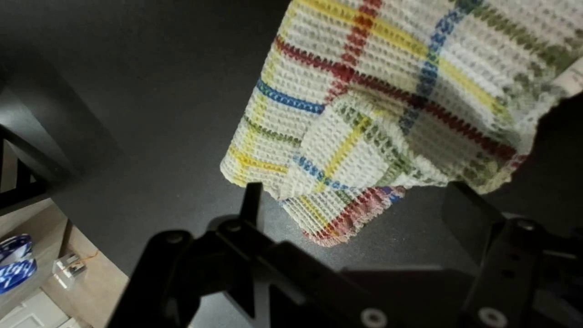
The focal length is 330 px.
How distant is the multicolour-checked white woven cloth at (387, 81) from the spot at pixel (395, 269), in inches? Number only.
4.5
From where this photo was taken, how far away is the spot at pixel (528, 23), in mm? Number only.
140
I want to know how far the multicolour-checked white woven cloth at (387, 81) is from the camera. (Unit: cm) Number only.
18.0
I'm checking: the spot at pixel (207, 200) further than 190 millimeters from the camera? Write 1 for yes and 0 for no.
1
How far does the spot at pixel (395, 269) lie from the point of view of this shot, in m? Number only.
0.097
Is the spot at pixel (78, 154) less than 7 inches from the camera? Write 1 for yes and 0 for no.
0
